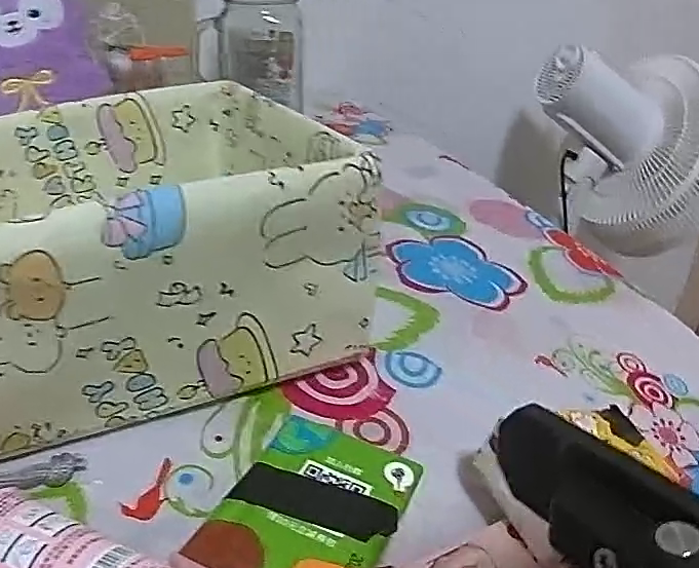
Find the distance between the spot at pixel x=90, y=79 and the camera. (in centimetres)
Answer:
48.9 cm
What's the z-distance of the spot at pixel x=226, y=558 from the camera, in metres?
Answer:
0.165 m
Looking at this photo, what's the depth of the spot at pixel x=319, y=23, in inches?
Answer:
27.1 in
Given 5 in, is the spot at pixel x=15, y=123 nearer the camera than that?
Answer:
No
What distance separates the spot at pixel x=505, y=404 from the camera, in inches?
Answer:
11.0 in
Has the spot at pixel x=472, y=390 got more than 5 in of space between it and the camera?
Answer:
Yes
